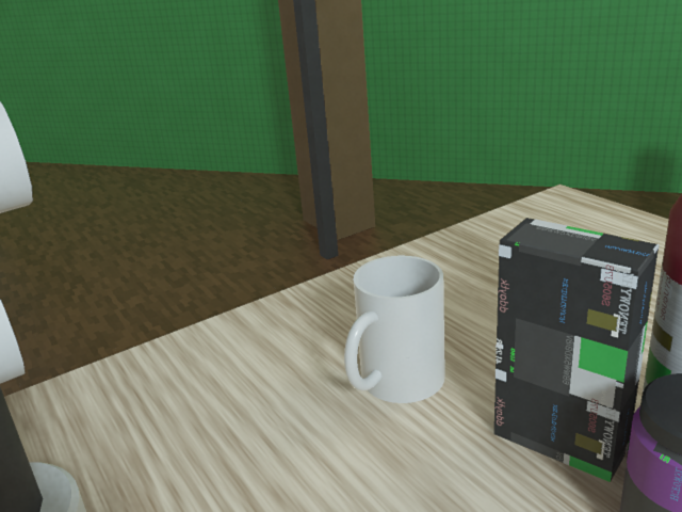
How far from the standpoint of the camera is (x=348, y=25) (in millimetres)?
2518

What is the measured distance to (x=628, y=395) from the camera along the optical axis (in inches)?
17.93

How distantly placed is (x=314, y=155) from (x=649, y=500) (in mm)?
2180

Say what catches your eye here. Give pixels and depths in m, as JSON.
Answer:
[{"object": "mug", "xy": [398, 330], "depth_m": 0.537}, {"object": "box", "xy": [571, 341], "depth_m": 0.447}]

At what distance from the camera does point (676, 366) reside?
43.8cm

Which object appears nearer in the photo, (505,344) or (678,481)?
(678,481)

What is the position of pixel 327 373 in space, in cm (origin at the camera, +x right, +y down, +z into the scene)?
(-1.2, 10.7, 61.4)

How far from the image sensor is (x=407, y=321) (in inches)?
20.99

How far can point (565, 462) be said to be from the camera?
1.615 ft

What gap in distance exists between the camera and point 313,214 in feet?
9.669

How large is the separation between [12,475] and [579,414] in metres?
0.373

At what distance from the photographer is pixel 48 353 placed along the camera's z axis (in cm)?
224.0

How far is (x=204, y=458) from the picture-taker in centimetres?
53.0

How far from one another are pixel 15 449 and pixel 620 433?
39.8 centimetres

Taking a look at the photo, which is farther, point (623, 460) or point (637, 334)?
point (623, 460)

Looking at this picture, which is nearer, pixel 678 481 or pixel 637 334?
pixel 678 481

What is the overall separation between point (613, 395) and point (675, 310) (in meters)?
0.067

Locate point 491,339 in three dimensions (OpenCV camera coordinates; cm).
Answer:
(14.3, 7.9, 64.2)
